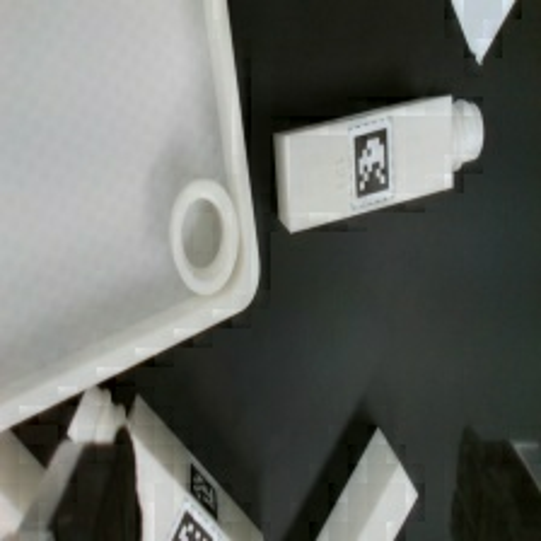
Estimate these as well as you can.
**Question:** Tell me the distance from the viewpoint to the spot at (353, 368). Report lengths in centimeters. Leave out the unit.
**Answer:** 26

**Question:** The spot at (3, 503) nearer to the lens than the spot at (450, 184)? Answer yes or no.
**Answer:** Yes

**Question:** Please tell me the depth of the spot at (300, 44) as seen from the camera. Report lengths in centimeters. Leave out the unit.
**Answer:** 23

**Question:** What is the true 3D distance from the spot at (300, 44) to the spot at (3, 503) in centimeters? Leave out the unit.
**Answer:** 21

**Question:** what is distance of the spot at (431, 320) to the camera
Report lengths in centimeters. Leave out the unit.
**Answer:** 27

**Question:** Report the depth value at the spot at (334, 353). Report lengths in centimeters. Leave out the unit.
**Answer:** 26

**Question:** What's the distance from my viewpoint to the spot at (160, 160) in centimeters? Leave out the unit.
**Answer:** 22

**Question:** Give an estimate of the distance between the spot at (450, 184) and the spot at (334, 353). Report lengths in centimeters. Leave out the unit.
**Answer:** 9

